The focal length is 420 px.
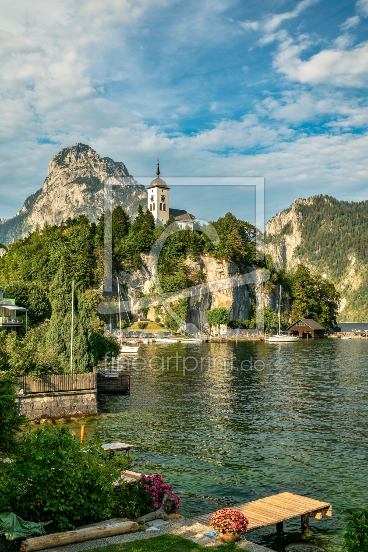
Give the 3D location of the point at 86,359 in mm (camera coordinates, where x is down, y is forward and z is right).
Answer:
(6598, 32688, -7666)

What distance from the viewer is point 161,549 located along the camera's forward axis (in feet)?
34.0

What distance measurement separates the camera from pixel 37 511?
1095 cm

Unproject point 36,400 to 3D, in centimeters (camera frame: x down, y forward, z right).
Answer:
(831, 2770, -986)

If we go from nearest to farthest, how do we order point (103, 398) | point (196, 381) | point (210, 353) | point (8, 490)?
point (8, 490) → point (103, 398) → point (196, 381) → point (210, 353)

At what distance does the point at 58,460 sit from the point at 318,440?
18.6 metres

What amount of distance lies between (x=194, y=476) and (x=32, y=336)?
64.1 ft

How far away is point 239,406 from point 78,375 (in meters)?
13.5

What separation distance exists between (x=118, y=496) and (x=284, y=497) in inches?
239

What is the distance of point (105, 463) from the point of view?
12.6 m

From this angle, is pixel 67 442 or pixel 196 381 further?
pixel 196 381

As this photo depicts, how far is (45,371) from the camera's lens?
96.9ft

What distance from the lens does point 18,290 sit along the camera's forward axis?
202ft

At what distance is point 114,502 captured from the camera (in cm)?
1238

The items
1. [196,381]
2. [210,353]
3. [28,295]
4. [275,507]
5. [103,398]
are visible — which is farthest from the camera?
[210,353]

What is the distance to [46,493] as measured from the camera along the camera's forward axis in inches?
444

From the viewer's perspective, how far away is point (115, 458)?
13.3 m

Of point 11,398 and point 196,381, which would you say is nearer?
point 11,398

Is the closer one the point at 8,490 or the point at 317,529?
the point at 8,490

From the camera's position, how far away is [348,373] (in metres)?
54.2

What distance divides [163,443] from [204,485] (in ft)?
20.0

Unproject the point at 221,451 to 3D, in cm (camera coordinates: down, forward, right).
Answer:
(966, 2288, 204)

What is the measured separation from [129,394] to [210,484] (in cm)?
2073
